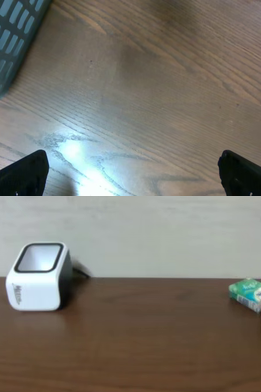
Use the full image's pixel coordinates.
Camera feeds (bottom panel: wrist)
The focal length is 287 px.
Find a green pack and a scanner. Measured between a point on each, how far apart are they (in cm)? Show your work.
Green pack: pixel (254, 295), depth: about 50.3 cm
Scanner: pixel (39, 276), depth: about 45.8 cm
Difference across the image: about 35.9 cm
Depth difference = 50.3 - 45.8 = 4.5 cm
Total distance = sqrt(difference across the image^2 + depth difference^2) = sqrt(35.9^2 + 4.5^2) = 36.2 cm
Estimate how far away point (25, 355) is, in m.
0.40
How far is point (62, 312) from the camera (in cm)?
49.9
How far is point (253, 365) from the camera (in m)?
0.38
